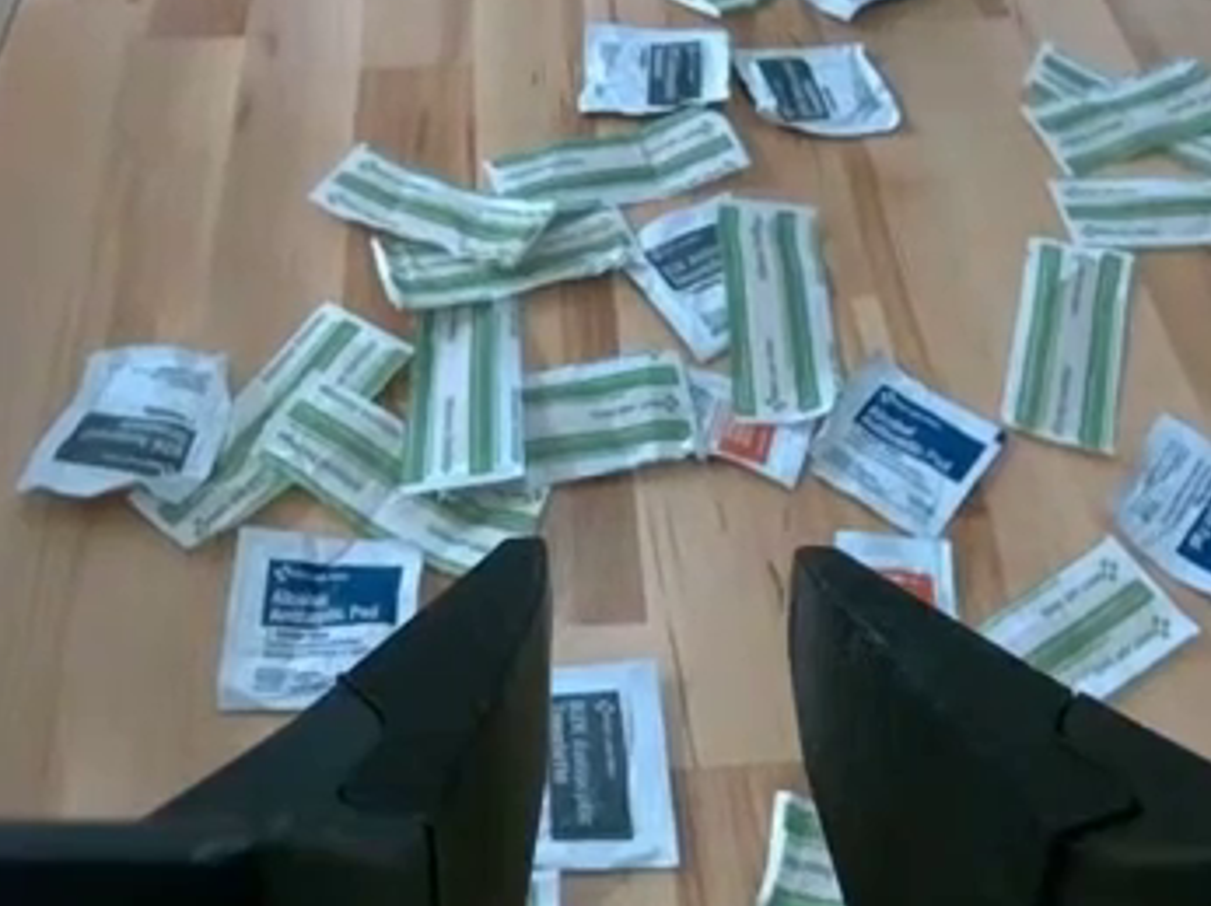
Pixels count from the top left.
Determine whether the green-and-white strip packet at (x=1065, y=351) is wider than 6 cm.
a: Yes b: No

b

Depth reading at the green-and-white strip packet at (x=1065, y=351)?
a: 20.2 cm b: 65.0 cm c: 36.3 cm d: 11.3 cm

c

